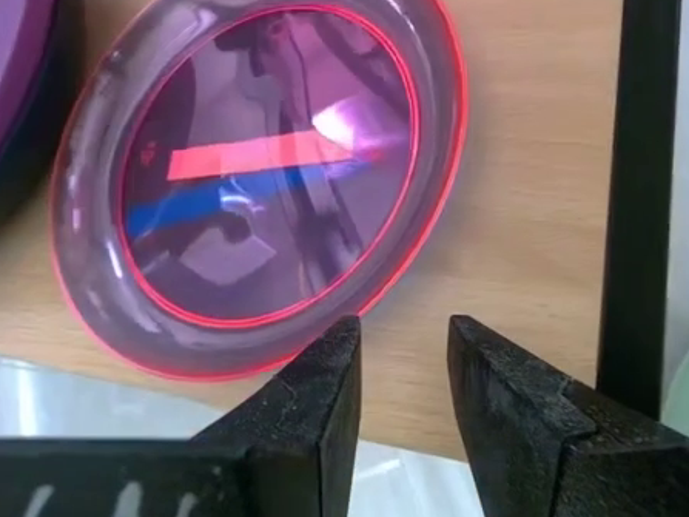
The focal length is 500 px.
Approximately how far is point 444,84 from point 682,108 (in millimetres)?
194

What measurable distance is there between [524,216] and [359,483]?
0.204 metres

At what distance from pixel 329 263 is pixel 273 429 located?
0.309ft

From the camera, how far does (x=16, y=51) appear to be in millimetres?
182

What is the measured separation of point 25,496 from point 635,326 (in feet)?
0.321

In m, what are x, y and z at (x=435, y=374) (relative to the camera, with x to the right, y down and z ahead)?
(0.025, 0.031, 0.135)

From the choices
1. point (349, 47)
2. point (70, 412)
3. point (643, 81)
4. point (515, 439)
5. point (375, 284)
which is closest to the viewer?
point (515, 439)

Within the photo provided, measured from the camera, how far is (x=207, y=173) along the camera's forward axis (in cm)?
17.9

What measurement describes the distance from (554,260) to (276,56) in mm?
117

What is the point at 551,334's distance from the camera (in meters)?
0.128

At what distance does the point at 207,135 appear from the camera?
0.601 ft

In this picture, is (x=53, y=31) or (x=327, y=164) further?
(x=53, y=31)

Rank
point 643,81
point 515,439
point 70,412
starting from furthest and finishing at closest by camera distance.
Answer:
point 70,412 > point 643,81 > point 515,439

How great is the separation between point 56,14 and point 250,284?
0.131m

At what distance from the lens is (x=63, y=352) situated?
7.47 inches

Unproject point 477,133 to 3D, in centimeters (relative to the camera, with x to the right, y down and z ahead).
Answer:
(4.1, -3.9, 15.3)

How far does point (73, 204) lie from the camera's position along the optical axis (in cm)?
19.1

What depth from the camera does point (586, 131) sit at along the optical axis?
0.458 feet

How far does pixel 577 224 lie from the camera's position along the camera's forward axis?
13.4cm

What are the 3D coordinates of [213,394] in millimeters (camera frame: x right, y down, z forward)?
(-42, 43, 161)

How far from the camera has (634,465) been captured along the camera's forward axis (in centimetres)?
4.4

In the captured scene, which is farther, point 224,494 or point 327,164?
point 327,164
